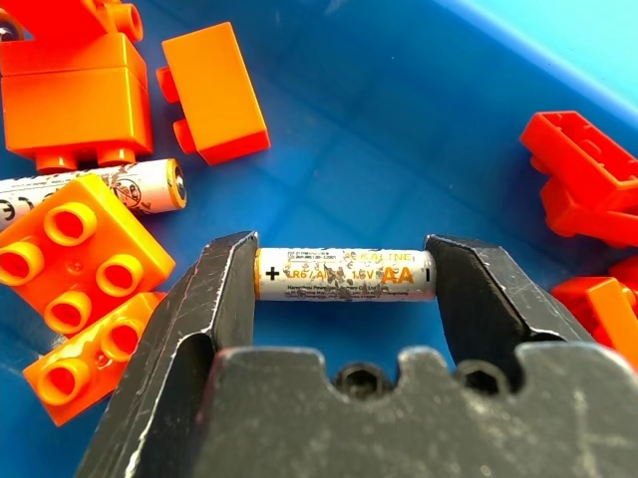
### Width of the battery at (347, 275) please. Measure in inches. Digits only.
0.5

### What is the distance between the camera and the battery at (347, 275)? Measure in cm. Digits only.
10.4

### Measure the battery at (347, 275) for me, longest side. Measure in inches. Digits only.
1.9

